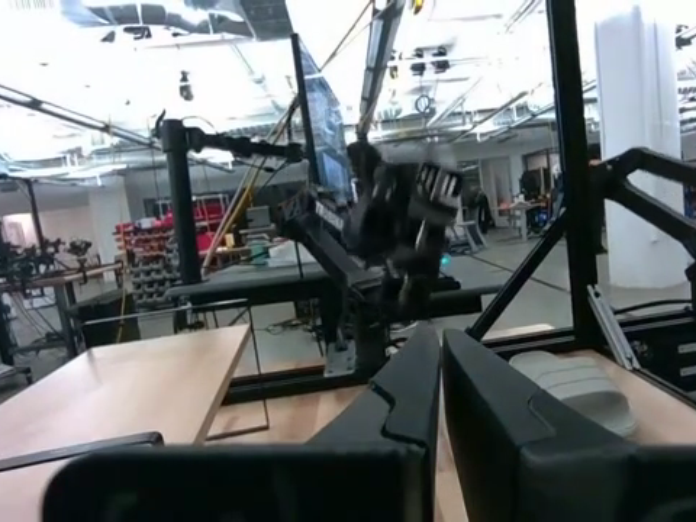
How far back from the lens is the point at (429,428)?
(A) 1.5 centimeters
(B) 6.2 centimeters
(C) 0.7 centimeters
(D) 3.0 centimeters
B
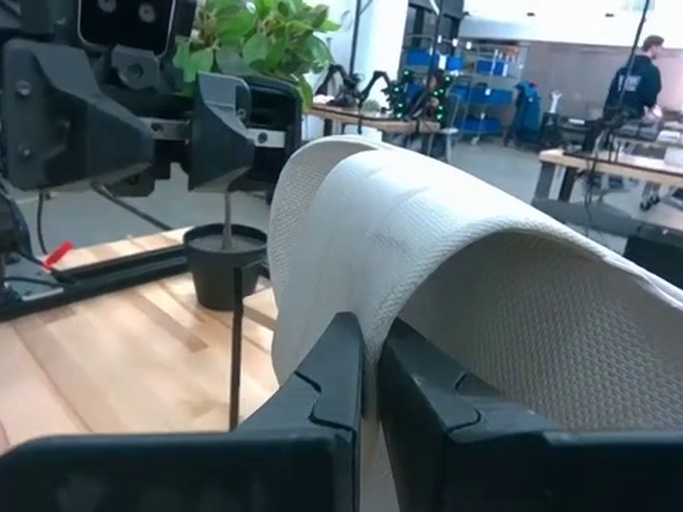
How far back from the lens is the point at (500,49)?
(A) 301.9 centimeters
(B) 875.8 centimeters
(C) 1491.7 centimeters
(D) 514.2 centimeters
D
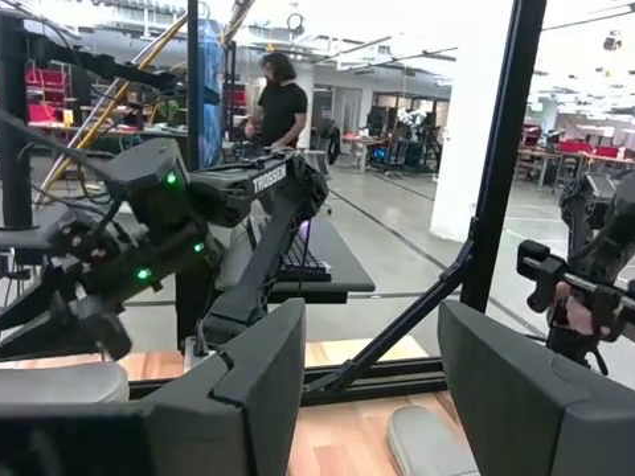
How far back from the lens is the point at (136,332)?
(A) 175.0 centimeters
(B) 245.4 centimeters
B
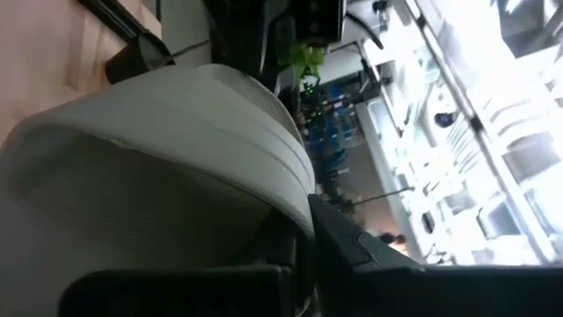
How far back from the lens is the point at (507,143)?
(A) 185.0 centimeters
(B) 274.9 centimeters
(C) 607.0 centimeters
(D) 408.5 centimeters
B
